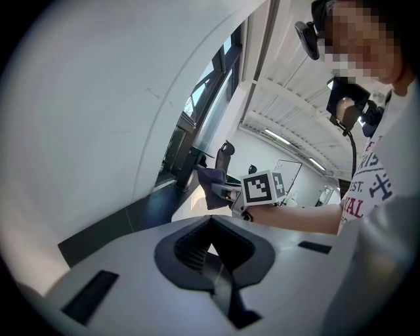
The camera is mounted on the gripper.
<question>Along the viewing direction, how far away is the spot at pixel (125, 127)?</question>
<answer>Roughly 15.1 centimeters.</answer>
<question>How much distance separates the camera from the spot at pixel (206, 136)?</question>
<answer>Roughly 224.1 centimeters.</answer>
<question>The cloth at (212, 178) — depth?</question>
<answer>Roughly 31.5 centimeters.</answer>
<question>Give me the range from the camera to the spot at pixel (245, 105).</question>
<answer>Roughly 279.7 centimeters.</answer>
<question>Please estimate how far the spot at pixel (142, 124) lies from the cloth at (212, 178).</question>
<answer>Roughly 24.4 centimeters.</answer>
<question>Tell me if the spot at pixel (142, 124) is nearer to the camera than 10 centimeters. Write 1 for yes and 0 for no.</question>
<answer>0</answer>
